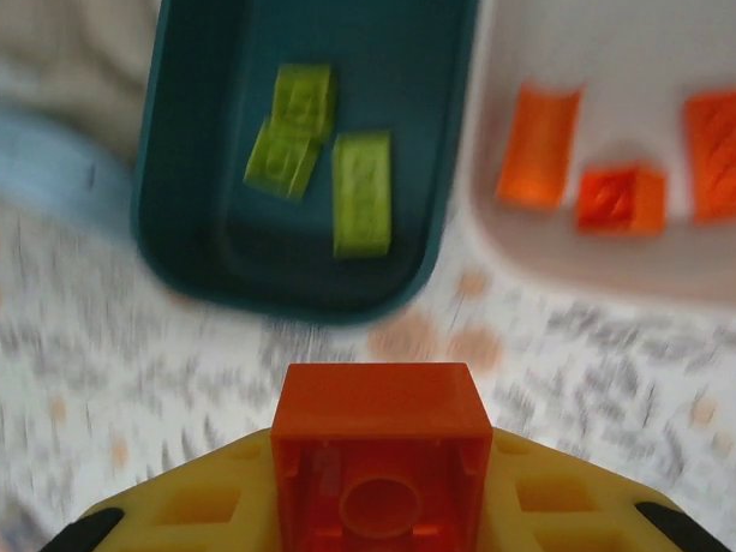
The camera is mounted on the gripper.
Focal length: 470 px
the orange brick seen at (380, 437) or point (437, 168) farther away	point (437, 168)
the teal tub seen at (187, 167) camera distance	0.272 m
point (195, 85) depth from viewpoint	0.267 m
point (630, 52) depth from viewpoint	0.250 m
